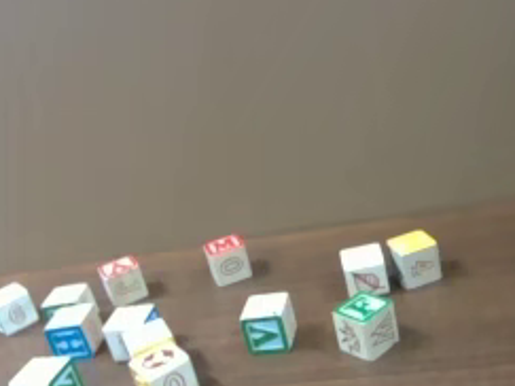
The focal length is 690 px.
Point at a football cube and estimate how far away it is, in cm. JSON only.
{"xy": [270, 310], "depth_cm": 46.4}
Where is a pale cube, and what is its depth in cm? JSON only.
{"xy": [9, 306], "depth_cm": 56.5}
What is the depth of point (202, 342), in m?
0.50
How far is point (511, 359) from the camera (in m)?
0.41
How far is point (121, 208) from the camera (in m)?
0.65
